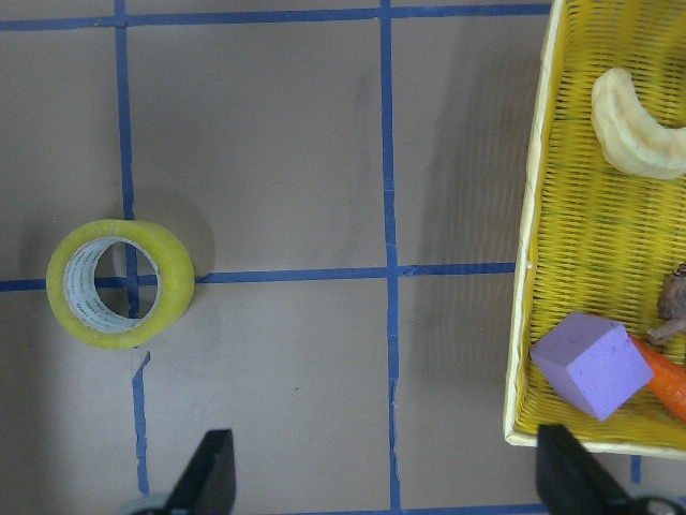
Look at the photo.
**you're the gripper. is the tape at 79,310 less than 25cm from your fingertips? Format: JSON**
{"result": false}

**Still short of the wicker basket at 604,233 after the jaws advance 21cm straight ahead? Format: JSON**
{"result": true}

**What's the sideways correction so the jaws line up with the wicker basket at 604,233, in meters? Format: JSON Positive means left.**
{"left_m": -0.230}

